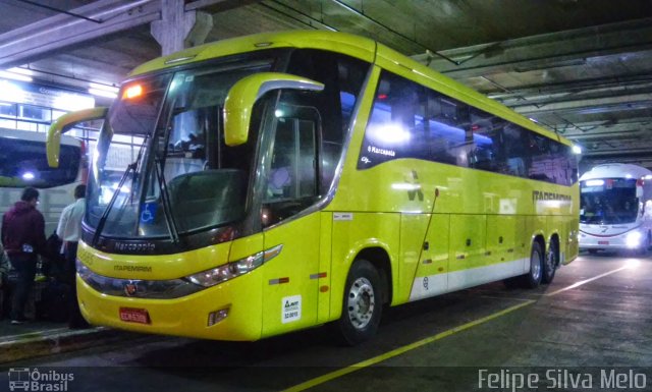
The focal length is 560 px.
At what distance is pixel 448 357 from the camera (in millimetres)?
6535

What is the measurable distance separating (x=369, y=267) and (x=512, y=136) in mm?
6113

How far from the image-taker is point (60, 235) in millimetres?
8141

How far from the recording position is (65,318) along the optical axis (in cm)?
812

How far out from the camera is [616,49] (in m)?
13.9

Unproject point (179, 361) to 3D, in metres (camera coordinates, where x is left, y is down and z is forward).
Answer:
(1.68, 1.91, 6.41)

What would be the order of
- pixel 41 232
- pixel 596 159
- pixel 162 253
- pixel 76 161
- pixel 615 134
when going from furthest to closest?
pixel 596 159 > pixel 615 134 > pixel 76 161 > pixel 41 232 > pixel 162 253

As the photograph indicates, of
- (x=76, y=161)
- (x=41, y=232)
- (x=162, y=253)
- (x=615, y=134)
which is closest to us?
(x=162, y=253)

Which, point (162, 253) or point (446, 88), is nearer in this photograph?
point (162, 253)

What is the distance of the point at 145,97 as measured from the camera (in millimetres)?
6363

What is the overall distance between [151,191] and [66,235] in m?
2.94

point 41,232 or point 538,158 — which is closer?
point 41,232

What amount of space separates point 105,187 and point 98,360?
200cm

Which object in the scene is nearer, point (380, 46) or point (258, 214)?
point (258, 214)

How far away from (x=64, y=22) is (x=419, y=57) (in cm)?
947

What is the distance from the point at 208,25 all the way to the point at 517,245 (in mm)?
7623

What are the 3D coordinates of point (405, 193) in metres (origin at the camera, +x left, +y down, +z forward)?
(-1.11, -0.03, 7.71)

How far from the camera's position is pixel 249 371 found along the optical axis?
237 inches

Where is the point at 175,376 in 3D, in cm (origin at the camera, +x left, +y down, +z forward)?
(157, 189, 584)

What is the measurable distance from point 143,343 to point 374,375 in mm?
3233

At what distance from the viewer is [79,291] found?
6.19 meters

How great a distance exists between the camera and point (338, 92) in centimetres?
646

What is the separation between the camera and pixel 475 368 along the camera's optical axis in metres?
6.12
